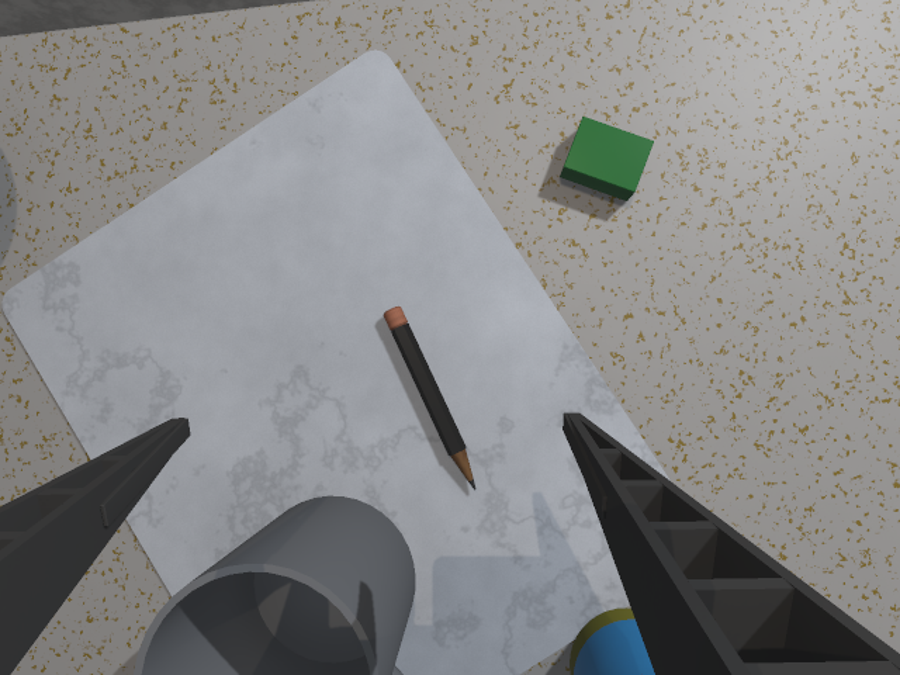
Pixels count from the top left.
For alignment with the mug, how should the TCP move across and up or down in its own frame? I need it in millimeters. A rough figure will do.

67 mm to the left, 169 mm down

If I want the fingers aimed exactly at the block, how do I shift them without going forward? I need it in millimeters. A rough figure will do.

104 mm to the right, 66 mm up

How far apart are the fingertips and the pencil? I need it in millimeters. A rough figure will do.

About 165 mm

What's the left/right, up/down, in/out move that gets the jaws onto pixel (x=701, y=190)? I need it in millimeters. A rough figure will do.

159 mm to the right, 50 mm up, 194 mm forward

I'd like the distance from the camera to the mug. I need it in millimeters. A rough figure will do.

About 332 mm

